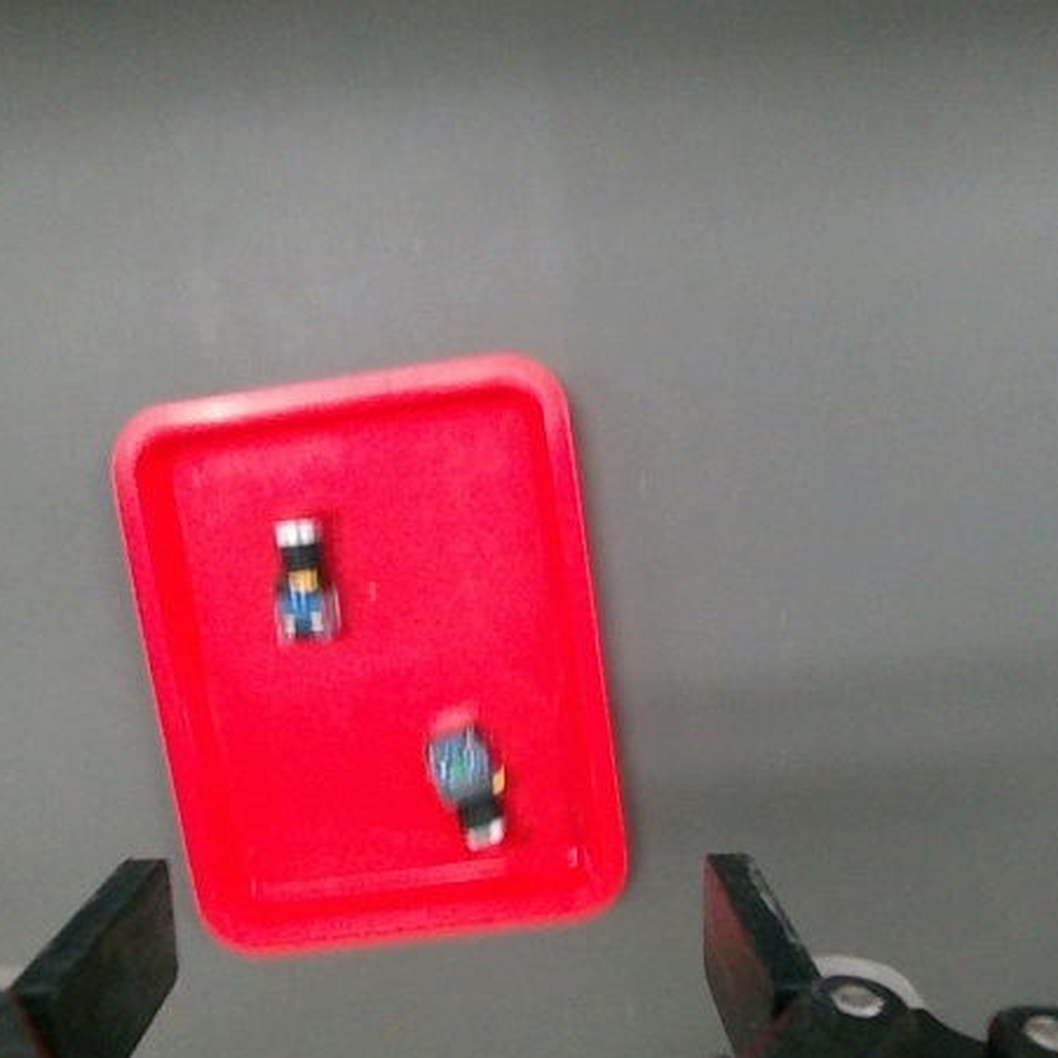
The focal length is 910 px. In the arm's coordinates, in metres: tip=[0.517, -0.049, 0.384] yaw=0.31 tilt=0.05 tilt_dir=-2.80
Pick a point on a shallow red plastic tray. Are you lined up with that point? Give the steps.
Shallow red plastic tray: pixel (432, 470)
Spot straight below the gripper: (518, 617)
Error right in the image ≈ -0.049 m
Error up in the image ≈ 0.090 m
Image right, in the arm's axes = (cos(yaw), sin(yaw)) = (cos(0.31), sin(0.31)) = (0.952, 0.305)
Image up, in the arm's axes = (-sin(yaw), cos(yaw)) = (-0.305, 0.952)
Move = error right × image right + error up × image up = -0.049 × (0.952, 0.305) + 0.090 × (-0.305, 0.952) = (-0.074, 0.071) m
Target = tip + move = (0.517, -0.049) + (-0.074, 0.071) = (0.443, 0.022) m
Distance to move = √((-0.074)² + 0.071²) = 0.103 m
Lined up (within 0.02 m)? 0.103 ≥ 0.02, so no
